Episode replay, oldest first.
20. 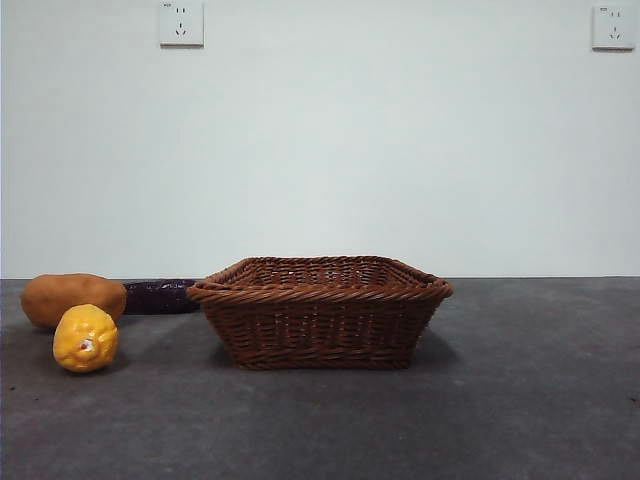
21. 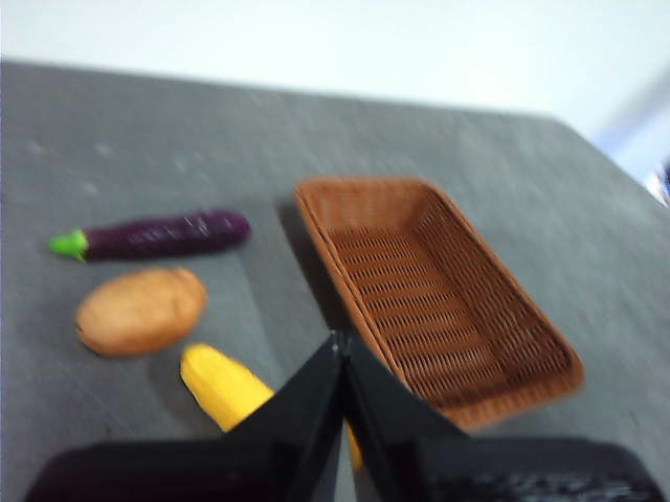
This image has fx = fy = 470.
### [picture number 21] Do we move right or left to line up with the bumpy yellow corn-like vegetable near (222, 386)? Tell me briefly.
Left, I think.

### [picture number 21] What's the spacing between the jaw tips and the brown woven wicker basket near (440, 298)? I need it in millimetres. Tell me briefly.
Roughly 408 millimeters.

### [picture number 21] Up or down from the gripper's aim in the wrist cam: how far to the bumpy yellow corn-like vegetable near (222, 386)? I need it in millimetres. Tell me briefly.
You need 135 millimeters down.

